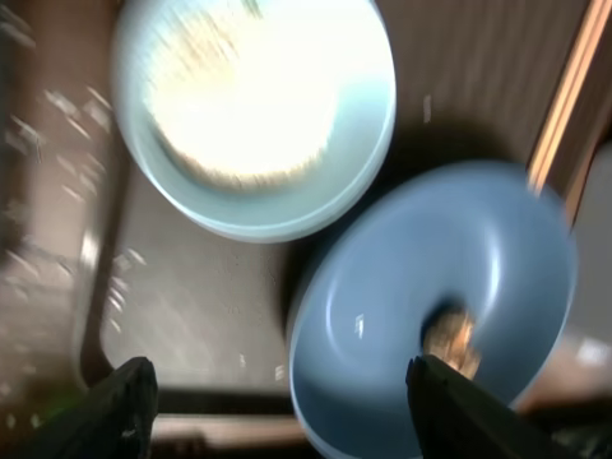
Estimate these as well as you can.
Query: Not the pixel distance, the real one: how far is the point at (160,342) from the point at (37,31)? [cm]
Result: 17.0 cm
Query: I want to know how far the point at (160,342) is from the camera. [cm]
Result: 23.9 cm
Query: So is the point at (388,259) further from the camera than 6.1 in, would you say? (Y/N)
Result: Y
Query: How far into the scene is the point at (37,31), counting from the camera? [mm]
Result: 174 mm
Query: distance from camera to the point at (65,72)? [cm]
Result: 18.3 cm
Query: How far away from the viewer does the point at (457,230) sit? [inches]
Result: 11.2 in
